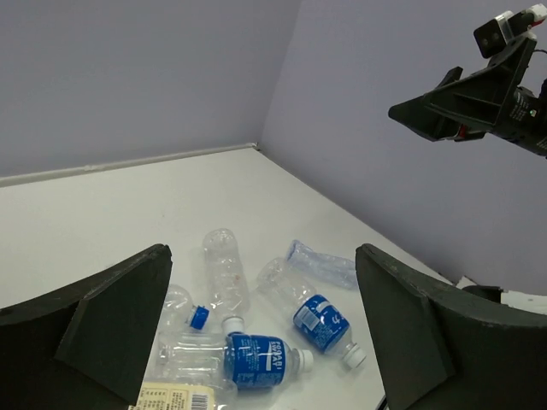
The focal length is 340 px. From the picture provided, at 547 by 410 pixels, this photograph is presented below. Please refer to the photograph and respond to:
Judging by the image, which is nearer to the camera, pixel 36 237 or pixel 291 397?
pixel 291 397

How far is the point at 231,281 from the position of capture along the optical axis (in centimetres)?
51.2

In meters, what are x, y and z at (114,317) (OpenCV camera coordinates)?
(-0.047, 0.031, 0.097)

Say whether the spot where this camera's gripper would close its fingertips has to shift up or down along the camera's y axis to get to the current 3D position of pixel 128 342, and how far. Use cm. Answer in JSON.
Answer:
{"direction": "down", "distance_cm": 2.6}

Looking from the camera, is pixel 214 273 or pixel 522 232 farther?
pixel 522 232

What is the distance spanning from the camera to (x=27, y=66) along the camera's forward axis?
56.0 centimetres

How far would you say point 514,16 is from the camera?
0.38m

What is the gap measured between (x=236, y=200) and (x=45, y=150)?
0.40 metres

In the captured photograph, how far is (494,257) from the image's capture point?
0.77 meters

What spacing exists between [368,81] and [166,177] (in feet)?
1.83

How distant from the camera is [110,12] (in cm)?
60.1

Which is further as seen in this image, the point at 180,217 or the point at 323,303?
the point at 180,217

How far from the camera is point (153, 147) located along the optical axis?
0.85 m

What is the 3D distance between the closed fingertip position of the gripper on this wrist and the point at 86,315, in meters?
0.08

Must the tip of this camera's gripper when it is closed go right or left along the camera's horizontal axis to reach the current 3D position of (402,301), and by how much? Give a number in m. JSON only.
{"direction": "right", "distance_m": 0.041}

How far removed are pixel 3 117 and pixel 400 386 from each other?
73.5cm

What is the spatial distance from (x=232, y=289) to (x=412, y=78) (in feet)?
2.10

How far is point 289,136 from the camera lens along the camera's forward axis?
105.6 cm

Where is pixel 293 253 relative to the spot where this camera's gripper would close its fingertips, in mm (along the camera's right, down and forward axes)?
(39, 64, 472)

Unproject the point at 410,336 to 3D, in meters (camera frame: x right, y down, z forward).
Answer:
(0.036, 0.034, 0.088)

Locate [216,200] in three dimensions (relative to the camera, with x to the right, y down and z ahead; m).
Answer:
(-0.135, -0.022, 0.764)

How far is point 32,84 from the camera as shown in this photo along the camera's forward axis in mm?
580

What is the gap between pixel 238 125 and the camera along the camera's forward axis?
1.03 meters

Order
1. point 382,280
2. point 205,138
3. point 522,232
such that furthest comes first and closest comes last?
point 205,138 → point 522,232 → point 382,280

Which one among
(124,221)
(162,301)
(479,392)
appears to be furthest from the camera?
(124,221)

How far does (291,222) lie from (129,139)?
43.0 centimetres

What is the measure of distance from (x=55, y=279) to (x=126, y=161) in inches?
15.22
